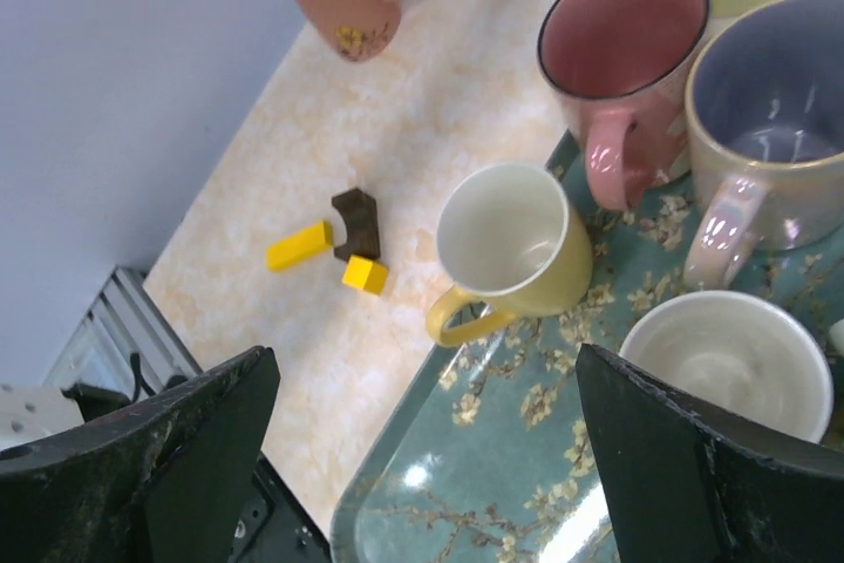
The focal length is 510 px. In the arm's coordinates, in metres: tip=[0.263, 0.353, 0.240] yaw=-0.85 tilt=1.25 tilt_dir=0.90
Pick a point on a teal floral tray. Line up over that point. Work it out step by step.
Teal floral tray: at (475, 489)
Spot straight below the gripper: (584, 414)
Gap right in the picture ≈ -0.081 m
Gap up in the picture ≈ -0.048 m
Picture right, in the arm's axes = (cos(yaw), sin(yaw)) = (cos(-0.85), sin(-0.85)) = (0.660, -0.751)
Picture up, in the arm's axes = (-sin(yaw), cos(yaw)) = (0.751, 0.660)
Move = gap right × picture right + gap up × picture up = -0.081 × (0.660, -0.751) + (-0.048) × (0.751, 0.660) = (-0.090, 0.029) m
Target = tip + move = (0.263, 0.353) + (-0.090, 0.029) = (0.173, 0.382) m
Distance to move = √((-0.090)² + 0.029²) = 0.095 m
Lined up to begin with (within 0.02 m)? 0.095 ≥ 0.02, so no
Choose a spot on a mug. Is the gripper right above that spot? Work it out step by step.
Mug: at (514, 245)
Spot straight below the gripper: (584, 414)
Gap right in the picture ≈ -0.031 m
Gap up in the picture ≈ 0.114 m
Picture right, in the arm's axes = (cos(yaw), sin(yaw)) = (cos(-0.85), sin(-0.85)) = (0.660, -0.751)
Picture up, in the arm's axes = (-sin(yaw), cos(yaw)) = (0.751, 0.660)
Move = gap right × picture right + gap up × picture up = -0.031 × (0.660, -0.751) + 0.114 × (0.751, 0.660) = (0.065, 0.099) m
Target = tip + move = (0.263, 0.353) + (0.065, 0.099) = (0.328, 0.452) m
Distance to move = √(0.065² + 0.099²) = 0.118 m
Lined up (within 0.02 m)? 0.118 ≥ 0.02, so no
